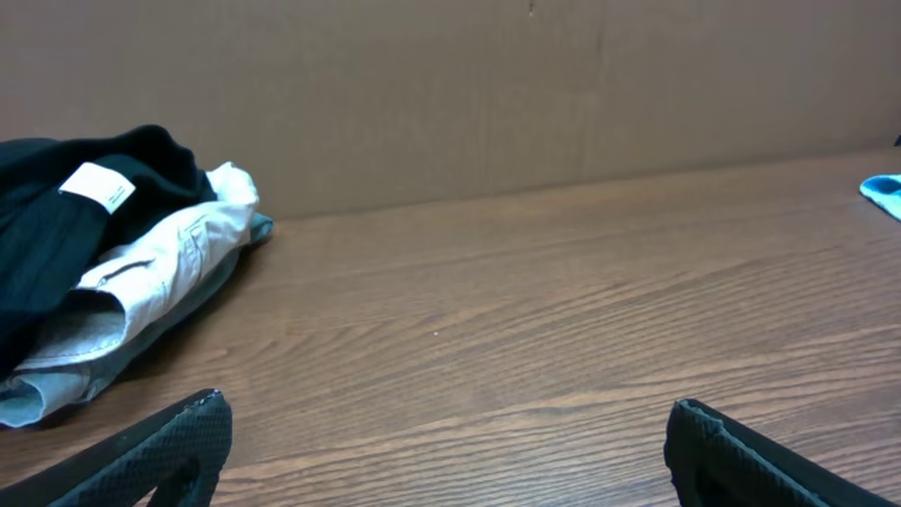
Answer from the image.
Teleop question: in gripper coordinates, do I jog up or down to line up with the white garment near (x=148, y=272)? Move down.
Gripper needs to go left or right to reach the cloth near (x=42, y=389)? From what I can see, left.
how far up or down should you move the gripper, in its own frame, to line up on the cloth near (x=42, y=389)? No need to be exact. Go 0.13 m down.
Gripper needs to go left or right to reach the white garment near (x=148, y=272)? From what I can see, left.
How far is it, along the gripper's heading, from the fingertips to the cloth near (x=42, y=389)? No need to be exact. 0.14 m along the approach axis.
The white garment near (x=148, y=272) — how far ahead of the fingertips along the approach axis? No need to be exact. It's 0.20 m.
